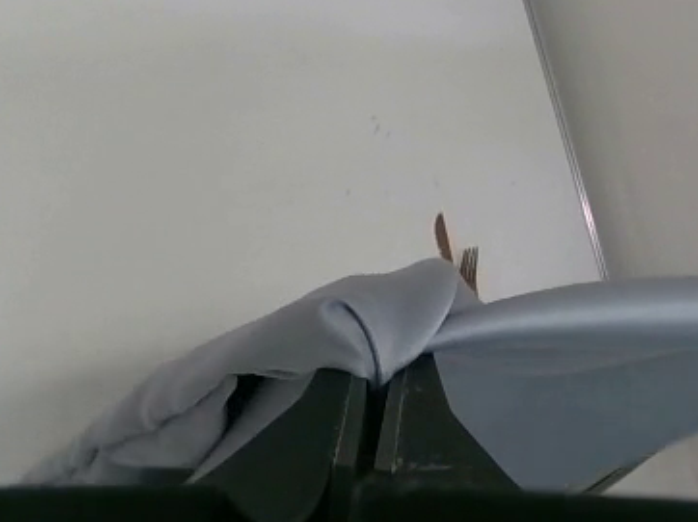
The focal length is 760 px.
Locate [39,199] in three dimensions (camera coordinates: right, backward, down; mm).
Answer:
(-214, -546, -43)

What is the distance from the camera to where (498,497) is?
0.113 ft

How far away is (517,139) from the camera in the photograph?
0.875 meters

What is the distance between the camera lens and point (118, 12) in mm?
607

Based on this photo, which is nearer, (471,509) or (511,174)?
(471,509)

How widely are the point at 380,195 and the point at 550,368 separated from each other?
0.558 metres

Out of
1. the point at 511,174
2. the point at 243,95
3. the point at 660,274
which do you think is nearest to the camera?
the point at 243,95

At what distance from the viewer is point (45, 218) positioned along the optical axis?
1.788 feet

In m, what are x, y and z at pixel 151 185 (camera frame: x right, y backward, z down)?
(-0.150, -0.595, -0.057)

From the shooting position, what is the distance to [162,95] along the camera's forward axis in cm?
61.6

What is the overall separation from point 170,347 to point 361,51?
356mm

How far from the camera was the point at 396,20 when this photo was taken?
2.605 feet

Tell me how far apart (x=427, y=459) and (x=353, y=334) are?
0.141 feet

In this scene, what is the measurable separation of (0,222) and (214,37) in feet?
0.787

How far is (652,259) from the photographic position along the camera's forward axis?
935mm

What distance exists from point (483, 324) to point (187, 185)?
489 millimetres

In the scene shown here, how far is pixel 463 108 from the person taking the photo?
0.830 metres

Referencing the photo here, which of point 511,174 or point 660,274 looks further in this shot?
point 660,274

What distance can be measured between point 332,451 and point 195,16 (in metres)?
0.615

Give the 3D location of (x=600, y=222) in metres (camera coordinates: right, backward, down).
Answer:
(0.334, -0.983, -0.051)

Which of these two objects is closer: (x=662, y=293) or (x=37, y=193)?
(x=662, y=293)

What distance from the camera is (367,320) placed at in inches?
5.08

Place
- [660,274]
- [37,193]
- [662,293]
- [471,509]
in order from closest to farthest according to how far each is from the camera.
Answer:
[471,509], [662,293], [37,193], [660,274]
